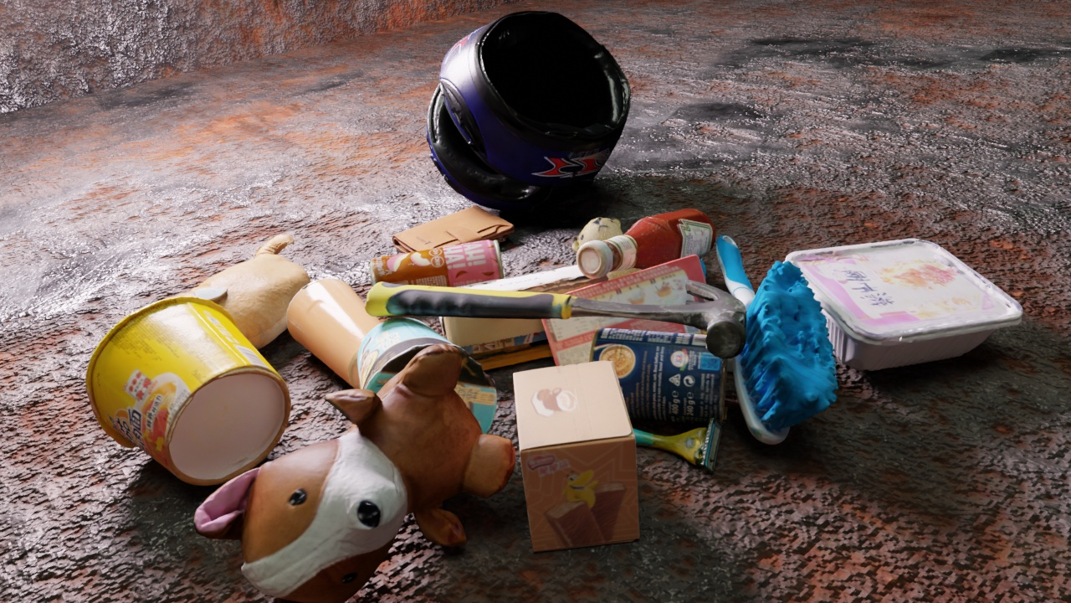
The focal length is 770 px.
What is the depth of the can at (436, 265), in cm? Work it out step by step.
Edges: (372, 279), (501, 259)
Real size ≈ 15.0 cm
Size in the image = √((501 - 372)² + (279 - 259)²) = 131 px
Depth = focal length · real size / size in the image = 770 · 15.0 / 131 = 88.2 cm
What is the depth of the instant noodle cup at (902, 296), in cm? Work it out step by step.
Edges: (785, 257), (1021, 317)
Real size ≈ 22.1 cm
Size in the image = √((1021 - 785)² + (317 - 257)²) = 244 px
Depth = focal length · real size / size in the image = 770 · 22.1 / 244 = 69.7 cm
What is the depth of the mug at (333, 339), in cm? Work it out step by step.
Edges: (286, 315), (359, 375)
Real size ≈ 9.3 cm
Size in the image = √((359 - 286)² + (375 - 315)²) = 94 px
Depth = focal length · real size / size in the image = 770 · 9.3 / 94 = 76.2 cm
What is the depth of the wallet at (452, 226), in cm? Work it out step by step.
Edges: (392, 240), (512, 224)
Real size ≈ 15.8 cm
Size in the image = √((512 - 392)² + (240 - 224)²) = 121 px
Depth = focal length · real size / size in the image = 770 · 15.8 / 121 = 100.5 cm
